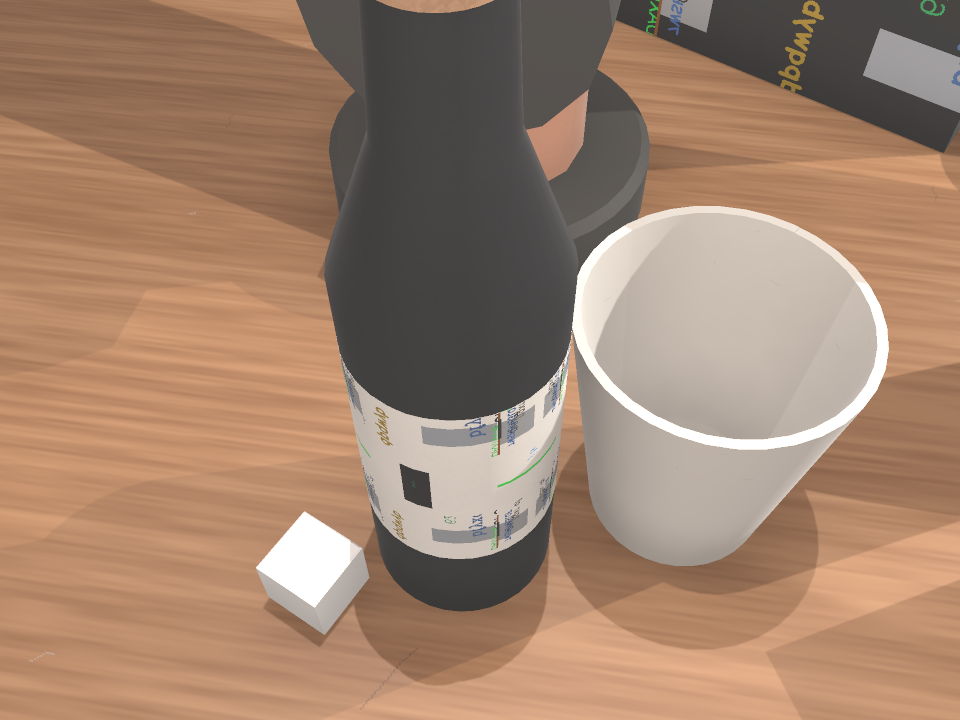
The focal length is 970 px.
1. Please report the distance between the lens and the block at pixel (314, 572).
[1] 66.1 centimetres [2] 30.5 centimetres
2
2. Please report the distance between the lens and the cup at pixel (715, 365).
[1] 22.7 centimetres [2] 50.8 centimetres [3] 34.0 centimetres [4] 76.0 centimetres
3
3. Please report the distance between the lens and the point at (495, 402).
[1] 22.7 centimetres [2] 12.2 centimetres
1
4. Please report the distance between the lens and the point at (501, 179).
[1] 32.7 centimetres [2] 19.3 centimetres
2
